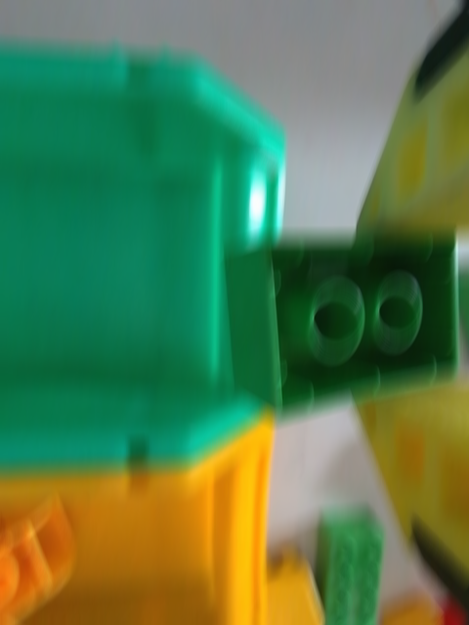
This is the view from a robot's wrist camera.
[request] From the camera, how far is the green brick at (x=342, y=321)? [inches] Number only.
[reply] 3.1
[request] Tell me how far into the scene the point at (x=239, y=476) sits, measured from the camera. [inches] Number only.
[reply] 6.4
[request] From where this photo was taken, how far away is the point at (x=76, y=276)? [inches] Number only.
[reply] 7.1
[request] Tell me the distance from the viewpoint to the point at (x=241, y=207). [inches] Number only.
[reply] 5.9
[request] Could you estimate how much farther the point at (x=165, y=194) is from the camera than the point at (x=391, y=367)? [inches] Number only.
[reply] 3.7
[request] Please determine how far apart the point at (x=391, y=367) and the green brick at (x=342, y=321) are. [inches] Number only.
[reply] 0.8
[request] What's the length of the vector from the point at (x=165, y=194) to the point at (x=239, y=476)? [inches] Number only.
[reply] 5.2
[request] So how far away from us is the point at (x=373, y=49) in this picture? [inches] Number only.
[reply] 7.6
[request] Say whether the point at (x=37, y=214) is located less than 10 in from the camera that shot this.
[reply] Yes
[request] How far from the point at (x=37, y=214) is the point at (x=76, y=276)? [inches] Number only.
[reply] 1.3
